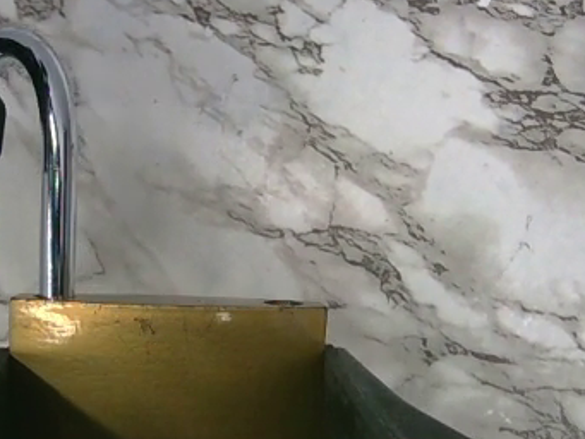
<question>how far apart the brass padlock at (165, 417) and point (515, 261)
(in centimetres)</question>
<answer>It's about 13.6 centimetres.</answer>
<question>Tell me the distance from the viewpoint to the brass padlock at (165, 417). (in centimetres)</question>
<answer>It's about 13.1 centimetres away.</answer>
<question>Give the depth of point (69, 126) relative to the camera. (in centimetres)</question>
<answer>Looks like 14.1 centimetres.</answer>
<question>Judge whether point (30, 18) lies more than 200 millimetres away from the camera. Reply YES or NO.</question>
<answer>YES.</answer>
